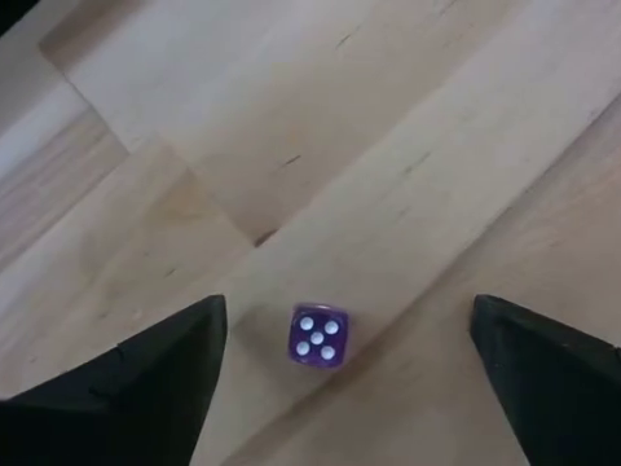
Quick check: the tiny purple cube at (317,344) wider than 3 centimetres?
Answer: No
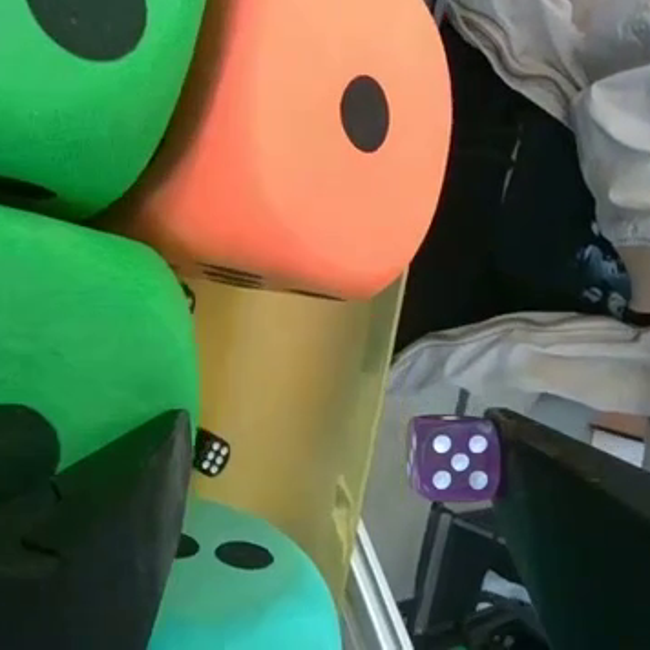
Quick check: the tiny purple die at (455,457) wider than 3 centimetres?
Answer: No
